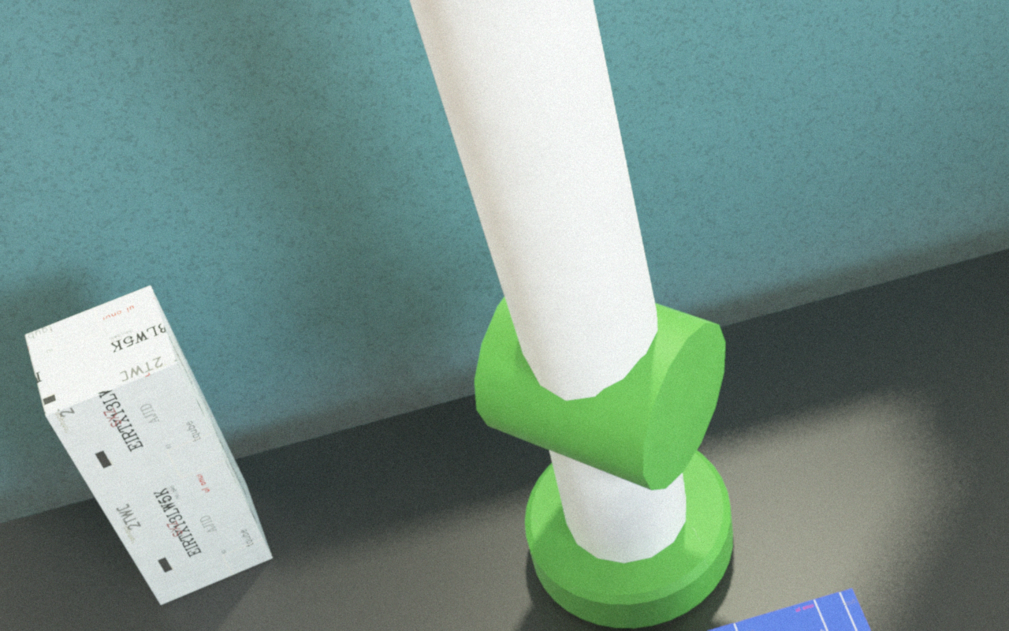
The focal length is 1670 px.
Question: What does the box near x=147, y=444 measure across? Tell me briefly.
Answer: A grasp on the box near x=147, y=444 requires a jaw opening of about 8.1 cm.

Question: So how far away from us is the box near x=147, y=444 in this picture? Tell me briefly.
Answer: The depth of the box near x=147, y=444 is 94.2 cm.

